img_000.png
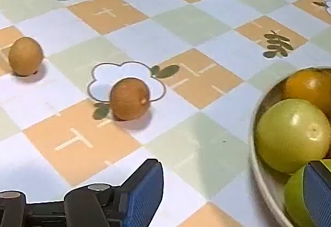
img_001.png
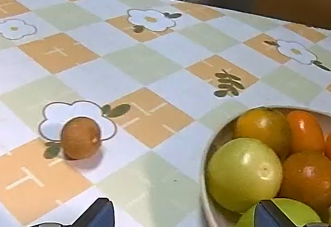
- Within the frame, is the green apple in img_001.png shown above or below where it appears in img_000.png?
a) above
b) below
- b
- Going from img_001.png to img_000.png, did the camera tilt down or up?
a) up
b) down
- b
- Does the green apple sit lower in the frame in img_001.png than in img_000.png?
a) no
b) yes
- b
